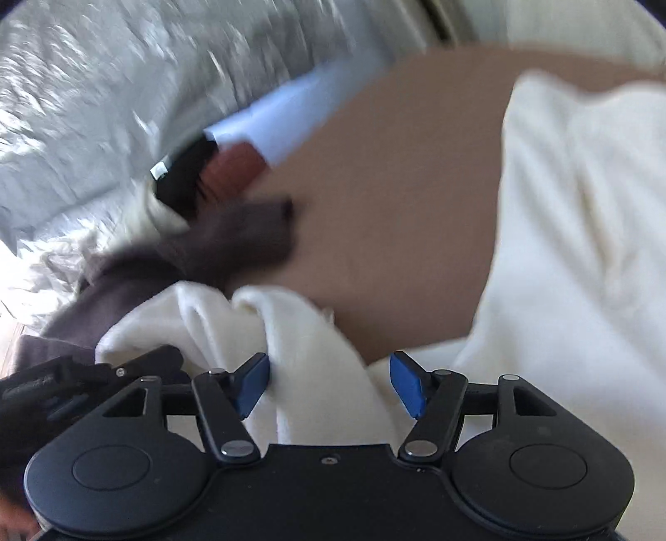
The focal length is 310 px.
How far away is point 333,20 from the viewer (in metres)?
0.683

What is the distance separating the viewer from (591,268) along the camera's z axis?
0.415ft

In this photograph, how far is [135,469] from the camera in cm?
4.3

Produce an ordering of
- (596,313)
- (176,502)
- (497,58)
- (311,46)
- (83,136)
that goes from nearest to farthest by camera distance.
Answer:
(176,502) < (596,313) < (497,58) < (83,136) < (311,46)

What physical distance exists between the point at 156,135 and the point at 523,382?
2.418 feet

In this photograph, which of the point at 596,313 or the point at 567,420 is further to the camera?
the point at 596,313

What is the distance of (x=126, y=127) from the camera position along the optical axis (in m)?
0.522

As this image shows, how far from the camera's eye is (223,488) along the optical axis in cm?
4.4

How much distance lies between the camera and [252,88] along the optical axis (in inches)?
24.90

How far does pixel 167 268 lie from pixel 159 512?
369 millimetres

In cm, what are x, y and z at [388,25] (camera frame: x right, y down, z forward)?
(17.8, -79.1, 68.7)

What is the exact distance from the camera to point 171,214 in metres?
0.473

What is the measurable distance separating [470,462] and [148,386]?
3.40 inches

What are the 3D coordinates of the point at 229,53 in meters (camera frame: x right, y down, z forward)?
(-0.237, -0.558, 0.564)

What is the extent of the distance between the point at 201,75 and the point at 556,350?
2.557 ft

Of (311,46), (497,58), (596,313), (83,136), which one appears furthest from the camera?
(311,46)

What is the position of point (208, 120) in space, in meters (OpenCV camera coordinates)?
(-0.274, -0.376, 0.600)

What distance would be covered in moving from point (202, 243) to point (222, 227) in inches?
1.23

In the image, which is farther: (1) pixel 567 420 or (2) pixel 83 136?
(2) pixel 83 136

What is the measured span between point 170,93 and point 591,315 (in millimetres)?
778

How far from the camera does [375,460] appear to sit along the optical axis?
0.054 metres

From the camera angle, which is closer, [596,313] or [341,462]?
[341,462]

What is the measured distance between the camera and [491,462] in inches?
1.90
